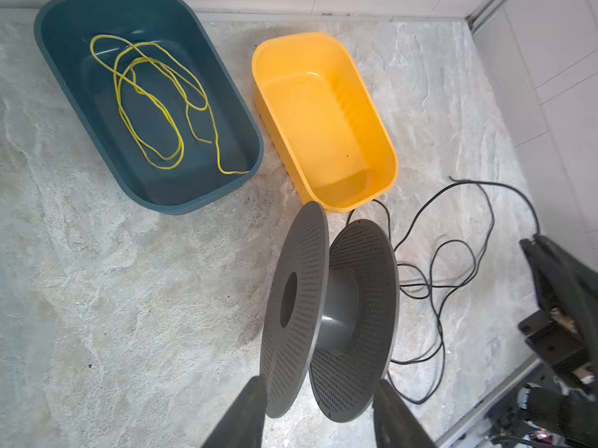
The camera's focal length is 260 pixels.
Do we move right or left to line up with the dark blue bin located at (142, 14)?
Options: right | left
left
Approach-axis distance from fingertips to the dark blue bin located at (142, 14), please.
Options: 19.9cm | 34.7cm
34.7cm
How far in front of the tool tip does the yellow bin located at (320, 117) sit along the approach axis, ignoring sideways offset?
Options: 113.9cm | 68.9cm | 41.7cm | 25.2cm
41.7cm
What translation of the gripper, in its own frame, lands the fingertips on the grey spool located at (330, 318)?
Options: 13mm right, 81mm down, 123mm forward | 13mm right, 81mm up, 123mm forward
13mm right, 81mm down, 123mm forward
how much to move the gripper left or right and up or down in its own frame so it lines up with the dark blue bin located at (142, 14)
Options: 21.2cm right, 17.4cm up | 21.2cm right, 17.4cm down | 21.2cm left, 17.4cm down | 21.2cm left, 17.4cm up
21.2cm left, 17.4cm up
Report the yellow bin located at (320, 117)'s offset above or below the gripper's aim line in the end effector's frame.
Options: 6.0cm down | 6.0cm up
6.0cm up
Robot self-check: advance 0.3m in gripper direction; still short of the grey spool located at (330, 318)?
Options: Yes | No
No
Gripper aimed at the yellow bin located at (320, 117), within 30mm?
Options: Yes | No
No
